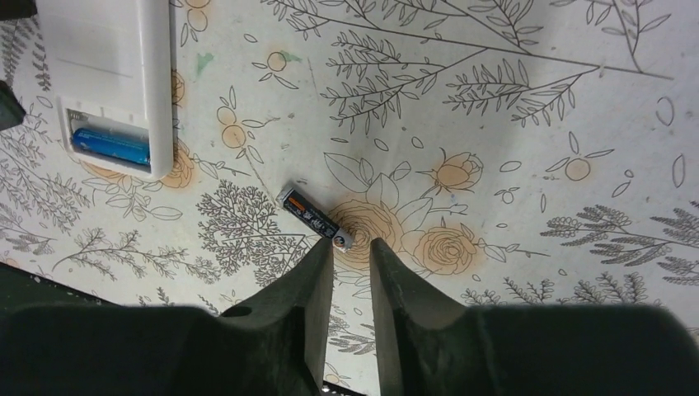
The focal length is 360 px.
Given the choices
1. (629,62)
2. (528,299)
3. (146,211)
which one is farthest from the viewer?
(146,211)

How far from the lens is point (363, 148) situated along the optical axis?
0.159 meters

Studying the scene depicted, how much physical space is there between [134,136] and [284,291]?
5.36 inches

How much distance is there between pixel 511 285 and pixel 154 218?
0.194 m

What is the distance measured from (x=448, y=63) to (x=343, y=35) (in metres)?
0.043

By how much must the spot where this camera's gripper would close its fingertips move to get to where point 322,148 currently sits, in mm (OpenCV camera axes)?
(-13, -43, 14)

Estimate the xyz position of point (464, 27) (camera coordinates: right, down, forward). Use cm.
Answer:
(4.2, -6.5, 13.2)

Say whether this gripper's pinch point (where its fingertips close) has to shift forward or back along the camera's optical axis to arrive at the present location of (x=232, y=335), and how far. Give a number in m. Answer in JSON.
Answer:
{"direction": "back", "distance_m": 0.106}

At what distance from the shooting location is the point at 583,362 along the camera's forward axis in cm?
3.1

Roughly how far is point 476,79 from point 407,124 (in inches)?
1.25

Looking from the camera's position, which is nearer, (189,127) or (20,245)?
(189,127)

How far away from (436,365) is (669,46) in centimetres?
14.2

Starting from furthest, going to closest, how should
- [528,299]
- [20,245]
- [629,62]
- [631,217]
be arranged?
[20,245], [528,299], [631,217], [629,62]

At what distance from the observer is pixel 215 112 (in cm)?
16.8

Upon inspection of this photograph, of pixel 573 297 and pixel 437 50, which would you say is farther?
pixel 573 297

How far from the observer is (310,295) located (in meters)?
0.092

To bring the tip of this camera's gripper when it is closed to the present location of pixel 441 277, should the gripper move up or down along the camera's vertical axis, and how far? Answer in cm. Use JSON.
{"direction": "down", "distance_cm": 1.9}

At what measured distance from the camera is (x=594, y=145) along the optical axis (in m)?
0.138

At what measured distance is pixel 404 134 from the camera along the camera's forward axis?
0.501 feet

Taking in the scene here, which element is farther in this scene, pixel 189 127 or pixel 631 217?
pixel 189 127

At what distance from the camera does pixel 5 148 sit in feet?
0.676

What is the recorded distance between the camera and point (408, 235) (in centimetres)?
17.1

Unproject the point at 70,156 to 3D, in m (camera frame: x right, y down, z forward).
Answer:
(-0.158, -0.026, 0.198)

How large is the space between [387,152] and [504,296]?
0.091 m

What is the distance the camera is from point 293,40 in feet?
0.484

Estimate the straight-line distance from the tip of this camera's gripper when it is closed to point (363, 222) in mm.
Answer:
26

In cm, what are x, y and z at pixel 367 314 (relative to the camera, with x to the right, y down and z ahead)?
(0.8, 6.2, 19.5)
